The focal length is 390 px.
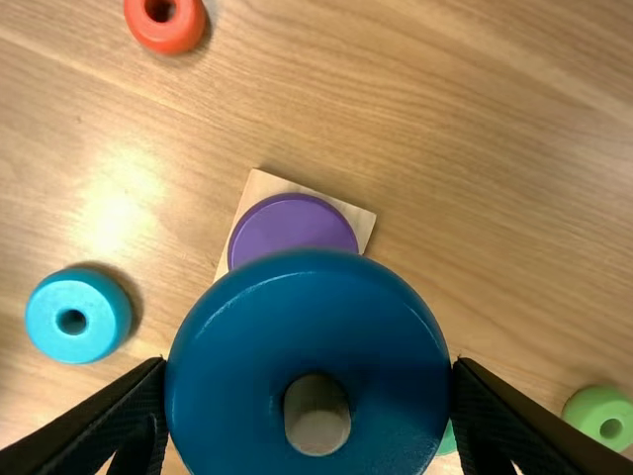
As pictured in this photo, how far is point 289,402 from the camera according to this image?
79 millimetres

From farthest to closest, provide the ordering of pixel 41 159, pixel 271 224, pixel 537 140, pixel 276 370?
pixel 537 140
pixel 41 159
pixel 271 224
pixel 276 370

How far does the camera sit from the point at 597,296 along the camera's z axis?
0.287 meters

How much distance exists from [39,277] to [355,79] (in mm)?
245

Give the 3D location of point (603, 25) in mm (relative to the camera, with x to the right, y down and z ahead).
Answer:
(191, -140, 248)

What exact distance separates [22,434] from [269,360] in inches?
11.77

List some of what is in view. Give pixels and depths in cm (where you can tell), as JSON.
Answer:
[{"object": "dark blue ring", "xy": [228, 346]}, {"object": "wooden peg", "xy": [316, 427], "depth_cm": 7.5}]

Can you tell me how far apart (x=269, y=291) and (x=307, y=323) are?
1.0 cm

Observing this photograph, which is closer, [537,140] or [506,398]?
[506,398]

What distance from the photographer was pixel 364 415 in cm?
8.4

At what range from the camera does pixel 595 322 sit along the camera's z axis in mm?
291

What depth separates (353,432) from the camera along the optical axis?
0.084 metres

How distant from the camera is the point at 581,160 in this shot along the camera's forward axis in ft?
0.869

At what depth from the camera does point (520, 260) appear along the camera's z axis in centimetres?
27.6

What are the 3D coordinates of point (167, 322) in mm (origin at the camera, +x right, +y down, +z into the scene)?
(-99, 57, 265)

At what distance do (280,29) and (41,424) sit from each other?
0.317 metres

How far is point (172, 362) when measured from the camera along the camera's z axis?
0.268 ft

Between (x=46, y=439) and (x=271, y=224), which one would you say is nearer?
(x=46, y=439)
